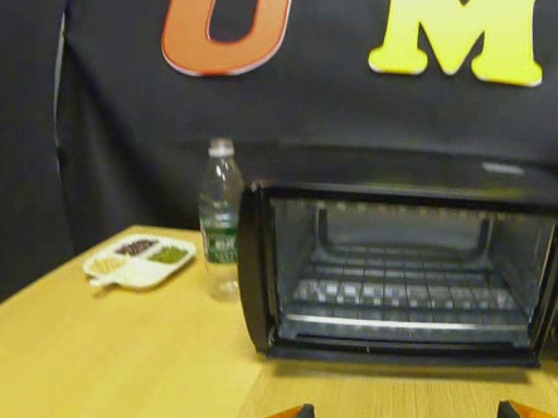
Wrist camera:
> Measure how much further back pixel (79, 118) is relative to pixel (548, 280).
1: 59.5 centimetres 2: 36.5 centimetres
1: 59.5 centimetres
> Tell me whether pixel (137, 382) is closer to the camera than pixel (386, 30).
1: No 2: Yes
2: Yes
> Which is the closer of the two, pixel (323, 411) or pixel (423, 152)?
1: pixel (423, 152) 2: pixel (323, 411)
2: pixel (323, 411)
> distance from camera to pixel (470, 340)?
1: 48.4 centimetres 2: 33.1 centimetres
2: 33.1 centimetres
